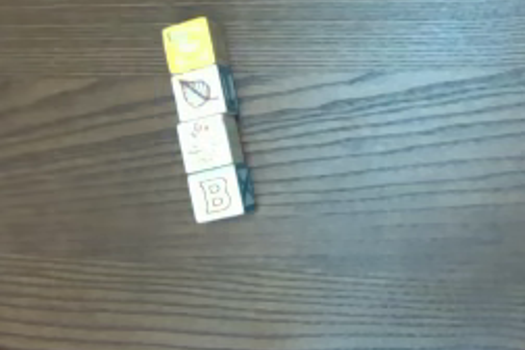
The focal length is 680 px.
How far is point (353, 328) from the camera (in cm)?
40.1
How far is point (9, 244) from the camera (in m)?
0.467
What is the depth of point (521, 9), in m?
0.392
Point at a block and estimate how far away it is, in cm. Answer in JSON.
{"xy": [219, 186], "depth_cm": 39.9}
